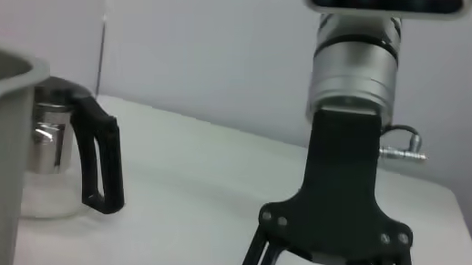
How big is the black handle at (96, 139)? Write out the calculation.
Real size ≈ 10.9 cm
Edges: (90, 96), (107, 213)
Size in the image = sqrt((107 - 90)^2 + (213 - 96)^2) = 118 px
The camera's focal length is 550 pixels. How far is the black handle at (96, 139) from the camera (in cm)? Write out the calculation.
Depth = focal length * real size / size in the image = 550 * 10.9 / 118 = 50.8 cm
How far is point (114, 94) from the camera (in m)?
0.950
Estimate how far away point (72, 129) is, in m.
0.518
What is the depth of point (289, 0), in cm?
83.8
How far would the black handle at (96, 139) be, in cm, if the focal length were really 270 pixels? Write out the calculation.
Depth = focal length * real size / size in the image = 270 * 10.9 / 118 = 24.9 cm
